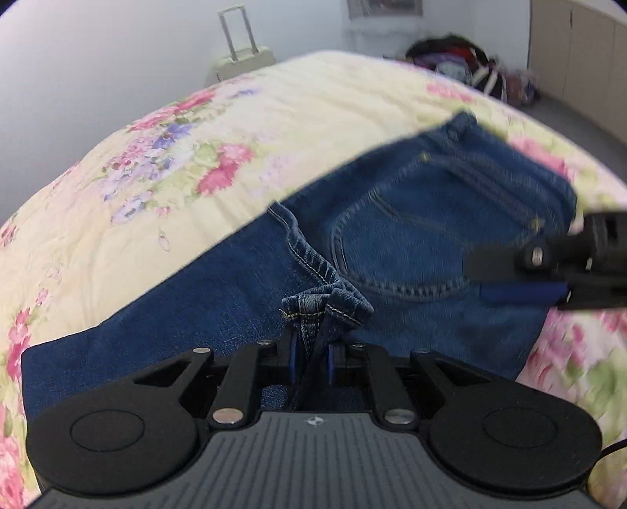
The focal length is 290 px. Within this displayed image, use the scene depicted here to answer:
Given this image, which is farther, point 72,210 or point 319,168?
point 72,210

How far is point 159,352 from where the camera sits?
19.7 centimetres

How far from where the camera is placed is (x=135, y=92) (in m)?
1.370

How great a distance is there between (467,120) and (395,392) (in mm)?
351

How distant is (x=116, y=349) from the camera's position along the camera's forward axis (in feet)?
0.673

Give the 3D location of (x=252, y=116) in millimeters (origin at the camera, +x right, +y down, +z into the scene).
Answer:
(-112, -261, 479)

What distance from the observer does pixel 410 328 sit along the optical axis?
17.7 centimetres

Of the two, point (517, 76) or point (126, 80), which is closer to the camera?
point (126, 80)

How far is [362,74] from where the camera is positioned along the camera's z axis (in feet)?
1.780

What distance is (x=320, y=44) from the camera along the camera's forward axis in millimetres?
1732

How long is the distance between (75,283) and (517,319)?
1.613 ft

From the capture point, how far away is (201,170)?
389 mm

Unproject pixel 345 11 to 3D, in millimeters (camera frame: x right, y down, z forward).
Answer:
(239, -1883, 1601)

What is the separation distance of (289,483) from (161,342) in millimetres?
203

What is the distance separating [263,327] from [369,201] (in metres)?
0.144

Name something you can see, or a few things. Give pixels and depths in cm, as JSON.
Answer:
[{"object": "pale suitcase", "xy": [243, 55], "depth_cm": 146.3}, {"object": "flowered quilt", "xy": [165, 165], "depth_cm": 43.9}]

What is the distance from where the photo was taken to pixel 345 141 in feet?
1.193
